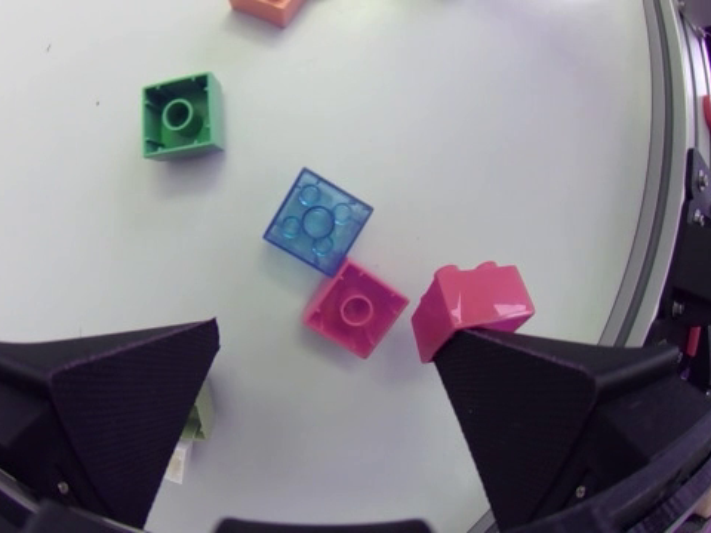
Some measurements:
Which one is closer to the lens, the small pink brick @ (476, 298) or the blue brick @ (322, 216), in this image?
the small pink brick

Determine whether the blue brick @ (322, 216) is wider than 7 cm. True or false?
false

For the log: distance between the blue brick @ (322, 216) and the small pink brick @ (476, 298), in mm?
63 mm

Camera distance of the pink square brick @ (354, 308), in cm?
13.3 cm

